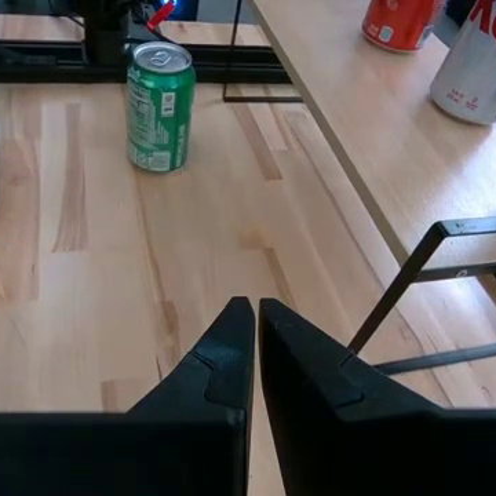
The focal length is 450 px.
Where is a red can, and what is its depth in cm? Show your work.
Location: (397, 22)
Endpoints: (363, 26), (433, 26)
Apparent size = 433 - 363 = 70 px
Physical size: about 6.6 cm
Distance from the camera = focal length * physical size / apparent size = 450 * 6.6 / 70 = 42.4 cm
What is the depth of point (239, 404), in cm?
6.1
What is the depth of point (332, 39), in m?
0.442
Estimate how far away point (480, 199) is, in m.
0.308
